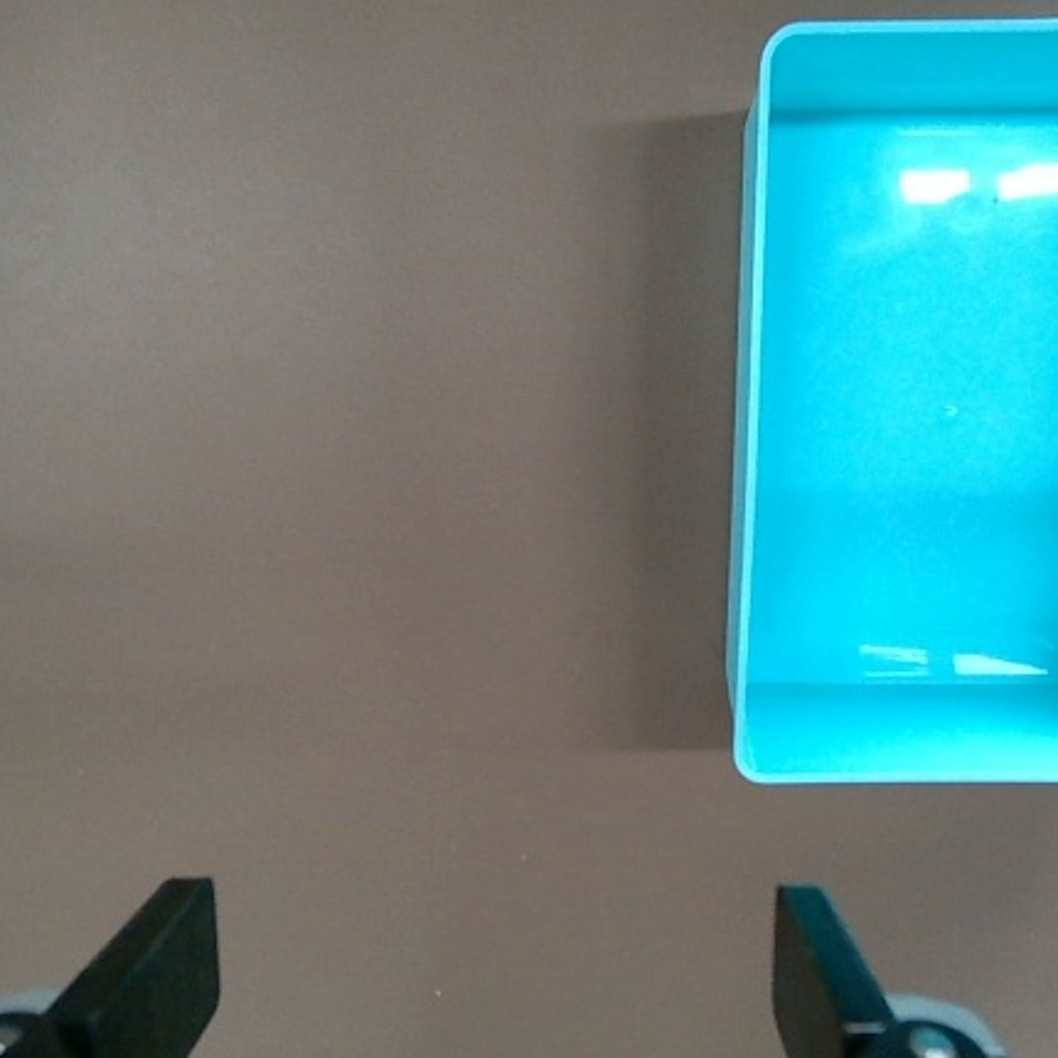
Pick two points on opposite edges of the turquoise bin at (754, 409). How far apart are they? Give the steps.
Actual size ≈ 31.6 cm
Edge pixels: (1036, 780), (1040, 20)
Apparent size = √((1040 - 1036)² + (780 - 20)²) = 760 px
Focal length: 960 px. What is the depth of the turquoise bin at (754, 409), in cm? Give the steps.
Distance from the camera = focal length × actual size / apparent size = 960 × 31.6 / 760 = 39.9 cm
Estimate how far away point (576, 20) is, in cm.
45.5
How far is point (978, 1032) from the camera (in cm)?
58.9
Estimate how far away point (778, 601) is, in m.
0.525
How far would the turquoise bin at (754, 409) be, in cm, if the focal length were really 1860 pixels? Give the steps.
Distance from the camera = focal length × actual size / apparent size = 1860 × 31.6 / 760 = 77.3 cm
